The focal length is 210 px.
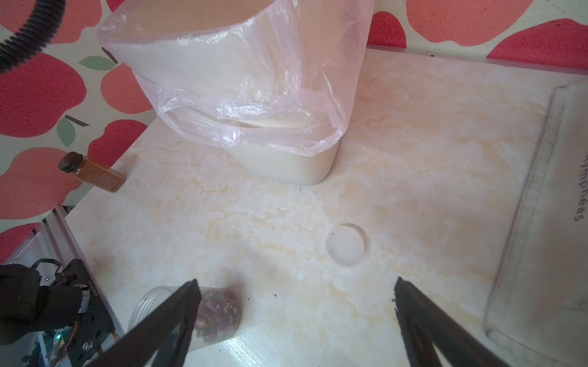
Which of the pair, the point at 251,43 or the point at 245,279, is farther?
the point at 245,279

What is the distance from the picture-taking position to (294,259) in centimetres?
32.1

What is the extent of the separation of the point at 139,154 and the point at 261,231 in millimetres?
435

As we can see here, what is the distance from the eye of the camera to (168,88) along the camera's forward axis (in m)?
0.183

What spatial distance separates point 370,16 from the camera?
0.211 metres

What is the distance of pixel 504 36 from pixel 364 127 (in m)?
0.296

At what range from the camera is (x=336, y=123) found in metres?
0.186

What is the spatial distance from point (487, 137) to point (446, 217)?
14.4 cm

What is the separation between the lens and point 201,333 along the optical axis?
0.238 m

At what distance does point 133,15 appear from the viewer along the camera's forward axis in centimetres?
21.1

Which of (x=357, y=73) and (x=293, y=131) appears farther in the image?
(x=357, y=73)

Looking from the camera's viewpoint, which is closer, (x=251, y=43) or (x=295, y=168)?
(x=251, y=43)

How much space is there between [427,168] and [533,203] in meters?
0.125

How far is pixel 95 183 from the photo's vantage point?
0.471m

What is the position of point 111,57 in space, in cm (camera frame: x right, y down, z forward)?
(-47.4, -28.9, 52.9)

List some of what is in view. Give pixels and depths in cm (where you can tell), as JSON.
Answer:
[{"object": "loose clear lid", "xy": [344, 249]}, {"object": "brown bottle", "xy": [92, 176], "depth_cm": 46.3}, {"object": "pink plastic liner", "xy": [270, 126], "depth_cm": 18.0}]

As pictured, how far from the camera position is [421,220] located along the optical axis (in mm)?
295

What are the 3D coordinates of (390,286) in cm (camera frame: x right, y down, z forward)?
(12.5, 13.4, 27.1)
